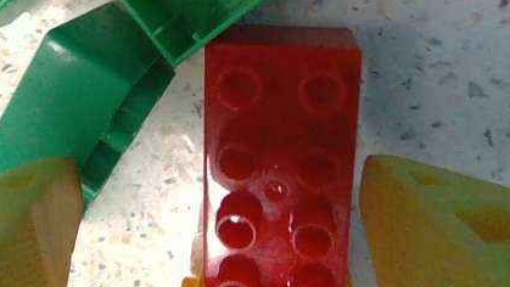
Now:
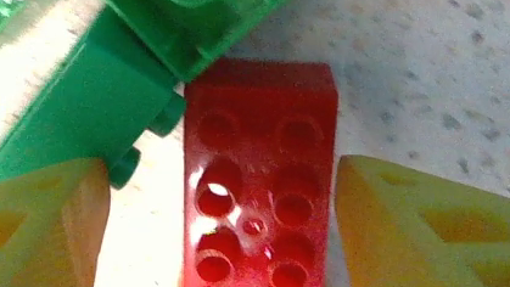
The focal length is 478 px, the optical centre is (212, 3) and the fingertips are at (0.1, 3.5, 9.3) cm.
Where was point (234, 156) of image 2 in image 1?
[256, 113]
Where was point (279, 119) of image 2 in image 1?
[303, 76]
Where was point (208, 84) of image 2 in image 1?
[228, 44]
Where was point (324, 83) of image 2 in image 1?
[348, 43]
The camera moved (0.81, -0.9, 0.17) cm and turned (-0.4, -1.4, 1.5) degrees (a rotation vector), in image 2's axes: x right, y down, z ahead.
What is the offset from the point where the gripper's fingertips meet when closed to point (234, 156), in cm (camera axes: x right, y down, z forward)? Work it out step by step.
Same point in image 1: (256, 113)
Lens distortion: small
With the camera's turn undone = (256, 113) rotated by (0.4, 1.4, -1.5) degrees = (271, 108)
Disparity in y = 108 - 156 = -48 px
Pixels from centre = 108 - 3 = 105 px
Depth = (focal length * move down - pixels from centre * move ahead) / disparity = (478 * (-0.9) - 105 * 0.17) / (-48) = (-430.2 - 17.85) / (-48) = -448.05 / (-48) = 9.3 cm
Right of the camera = (x - centre x) * depth / focal length = (234 - 212) * 9.3 / 478 = 0.4 cm
Down from the camera = (y - centre y) * depth / focal length = (156 - 3) * 9.3 / 478 = 3.0 cm
From the fingertips = (right, down, depth) - fingertips = (0.4, 3.0, 9.3) - (0.1, 3.5, 9.3) = (0.3, -0.5, 0.0) cm
Between the fingers? yes
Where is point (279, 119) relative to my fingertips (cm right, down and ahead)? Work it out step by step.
Same point in image 1: (303, 76)
Lens distortion: small
With the camera's turn undone = (303, 76) rotated by (0.4, 1.4, -1.5) degrees = (317, 70)
Disparity in y = 70 - 119 = -49 px
Pixels from centre = 70 - 3 = 67 px
Depth = (focal length * move down - pixels from centre * move ahead) / disparity = (478 * (-0.9) - 67 * 0.17) / (-49) = (-430.2 - 11.39) / (-49) = -441.59 / (-49) = 9.0 cm
Right of the camera = (x - centre x) * depth / focal length = (279 - 212) * 9.0 / 478 = 1.3 cm
Down from the camera = (y - centre y) * depth / focal length = (119 - 3) * 9.0 / 478 = 2.2 cm
From the fingertips = (right, down, depth) - fingertips = (1.3, 2.2, 9.0) - (0.1, 3.5, 9.3) = (1.2, -1.3, -0.3) cm
Between the fingers? maybe
